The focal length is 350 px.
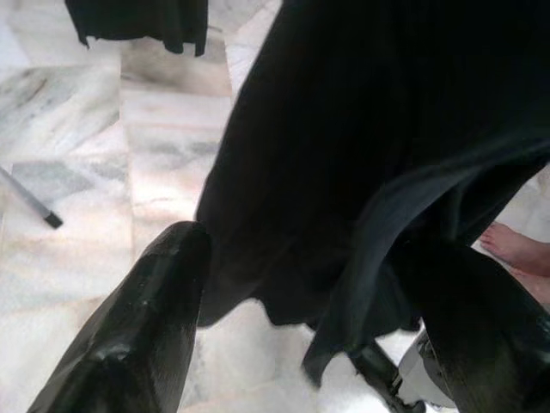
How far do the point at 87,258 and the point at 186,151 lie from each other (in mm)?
349

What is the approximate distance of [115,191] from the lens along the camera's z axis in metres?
0.836

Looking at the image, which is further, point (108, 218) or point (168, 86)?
point (168, 86)

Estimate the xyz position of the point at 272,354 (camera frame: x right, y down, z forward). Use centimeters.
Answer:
(-0.9, 30.2, 71.6)

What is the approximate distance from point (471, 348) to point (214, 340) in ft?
2.362

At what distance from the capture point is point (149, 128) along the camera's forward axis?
925mm

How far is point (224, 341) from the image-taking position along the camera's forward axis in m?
0.723

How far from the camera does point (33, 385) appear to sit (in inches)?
25.43

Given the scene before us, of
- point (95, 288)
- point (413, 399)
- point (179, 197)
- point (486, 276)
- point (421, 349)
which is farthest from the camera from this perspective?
point (179, 197)

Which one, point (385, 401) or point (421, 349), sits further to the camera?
point (385, 401)

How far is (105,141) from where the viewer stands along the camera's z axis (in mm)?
892

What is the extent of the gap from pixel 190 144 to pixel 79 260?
0.386m

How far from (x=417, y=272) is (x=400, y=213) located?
0.052 feet

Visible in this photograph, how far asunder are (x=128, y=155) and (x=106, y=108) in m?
0.167

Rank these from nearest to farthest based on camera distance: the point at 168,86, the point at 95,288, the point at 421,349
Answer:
the point at 421,349 → the point at 95,288 → the point at 168,86

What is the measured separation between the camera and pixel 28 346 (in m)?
0.672

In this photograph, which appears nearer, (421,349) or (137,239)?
(421,349)

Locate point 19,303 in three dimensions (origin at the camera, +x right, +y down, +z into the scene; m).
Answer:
(-0.526, 0.194, 0.703)

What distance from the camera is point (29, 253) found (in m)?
0.747

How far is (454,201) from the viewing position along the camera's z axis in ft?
0.306

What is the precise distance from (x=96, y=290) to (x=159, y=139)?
15.96 inches

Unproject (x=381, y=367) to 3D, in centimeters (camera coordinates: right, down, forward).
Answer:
(20.9, 32.2, 69.5)

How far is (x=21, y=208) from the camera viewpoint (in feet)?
2.585
